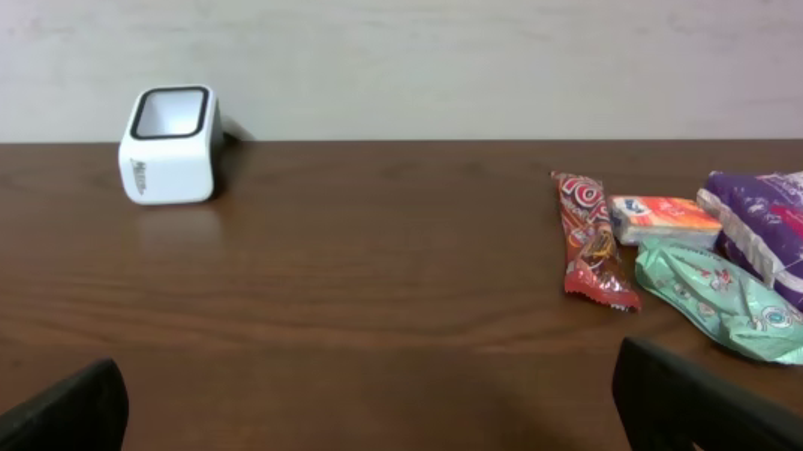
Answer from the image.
How far past the fingertips, in the pointing direction, is the snack bar wrapper located at (739, 312)?
Answer: 17.6 centimeters.
lateral offset of the snack bar wrapper located at (739, 312) from the gripper fingers?
Answer: Right by 23.6 centimeters.
